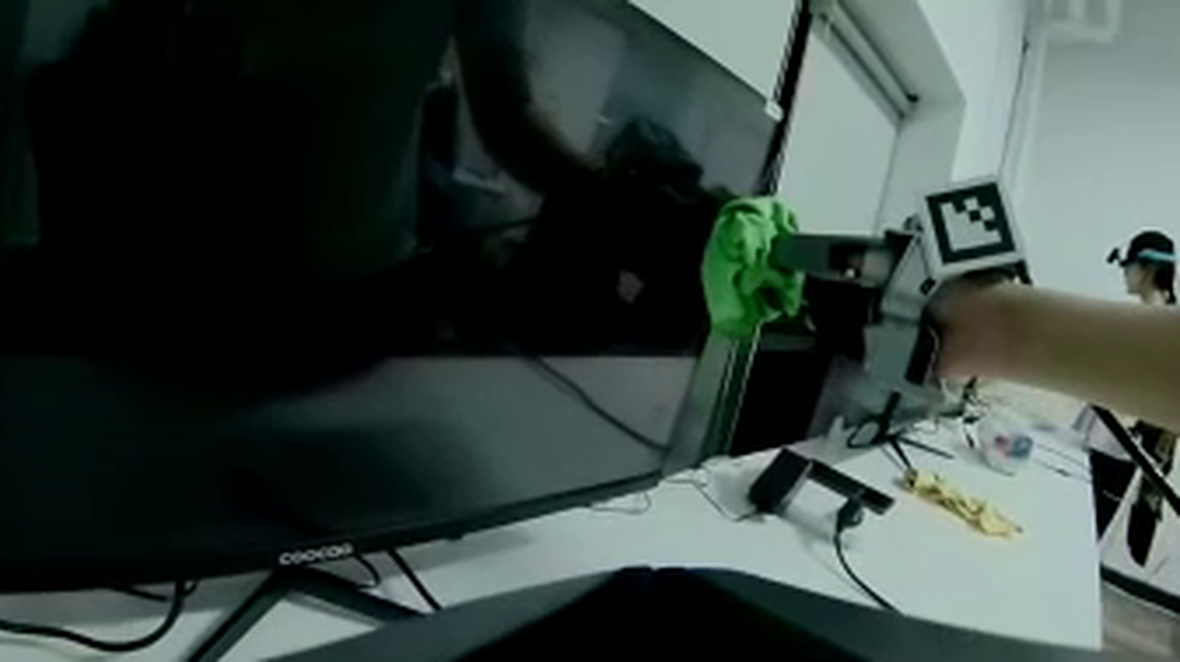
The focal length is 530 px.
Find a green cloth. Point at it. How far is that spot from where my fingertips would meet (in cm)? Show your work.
Where the fingertips would meet: pixel (688, 560), depth: about 11.0 cm
Green cloth: pixel (744, 288), depth: about 42.3 cm
Ahead = object depth - fingertip depth = 42.3 - 11.0 = 31.3 cm
Right of the fingertips: about 6.7 cm
Down from the fingertips: about -7.7 cm
Straight-line distance = sqrt(ahead^2 + right^2 + down^2) = sqrt(31.3^2 + 6.7^2 + (-7.7)^2) = 32.9 cm
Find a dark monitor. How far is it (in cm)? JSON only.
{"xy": [183, 201], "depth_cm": 17.4}
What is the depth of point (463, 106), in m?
0.249
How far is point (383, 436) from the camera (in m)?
0.277
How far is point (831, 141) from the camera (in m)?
1.307
